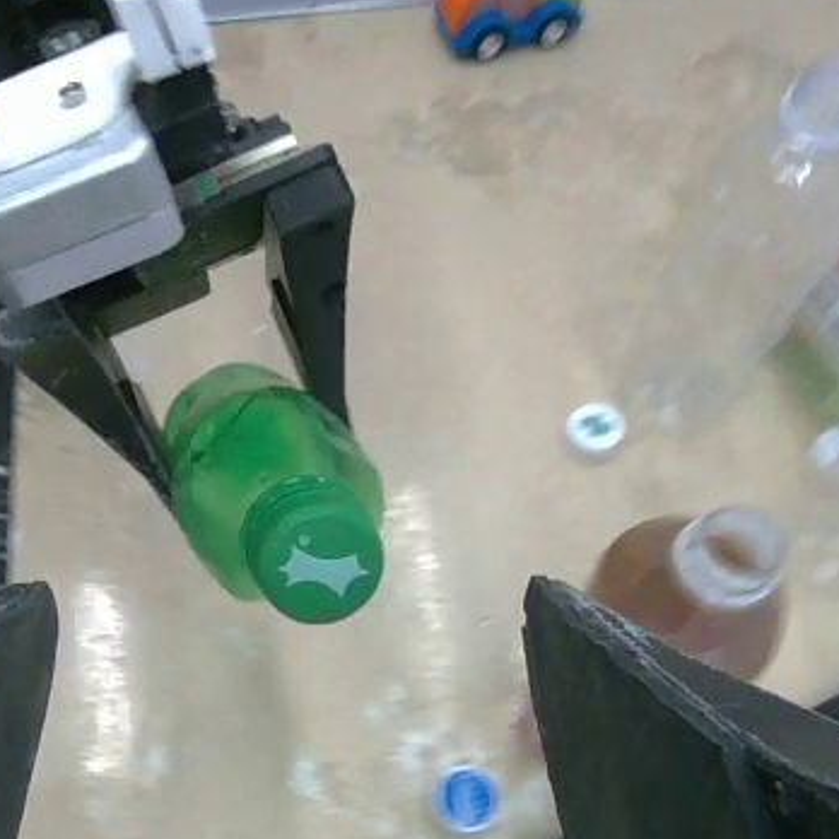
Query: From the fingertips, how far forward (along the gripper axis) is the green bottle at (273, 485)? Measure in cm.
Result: About 6.3 cm
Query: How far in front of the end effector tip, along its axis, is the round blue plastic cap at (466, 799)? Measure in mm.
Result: About 78 mm
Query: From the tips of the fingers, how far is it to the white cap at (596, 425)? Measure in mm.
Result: About 397 mm
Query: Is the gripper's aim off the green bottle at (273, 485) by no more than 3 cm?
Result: No
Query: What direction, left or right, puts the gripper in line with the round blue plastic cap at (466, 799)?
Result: Right
